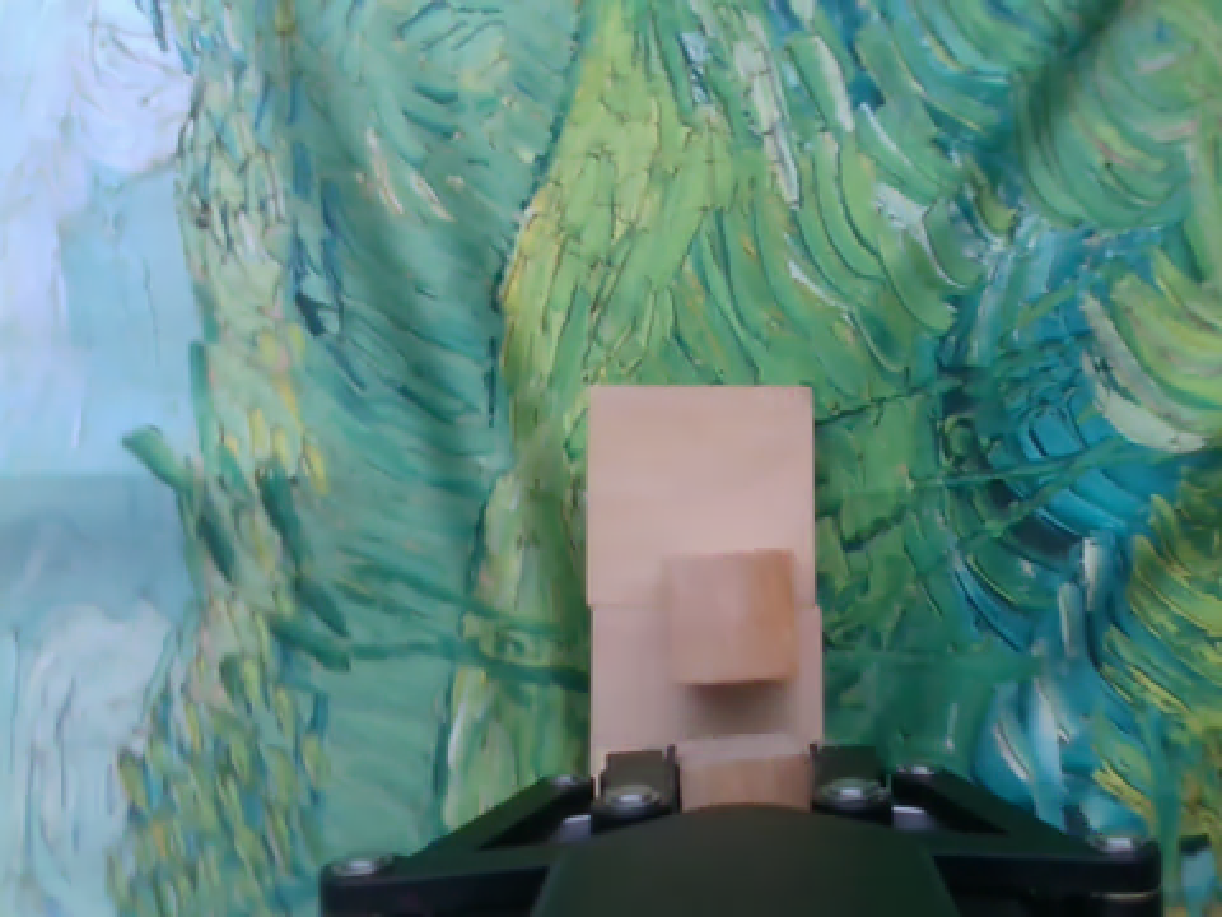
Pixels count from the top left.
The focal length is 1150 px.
**Question:** What depth would a depth sensor at the camera report for the smaller block at (729,589)? Tell me briefly.
**Answer:** It's 10.8 inches away.

**Question:** Before I do anything, I need to know how wide the smaller block at (729,589) is. Tell me briefly.
**Answer:** 1.2 inches, roughly.

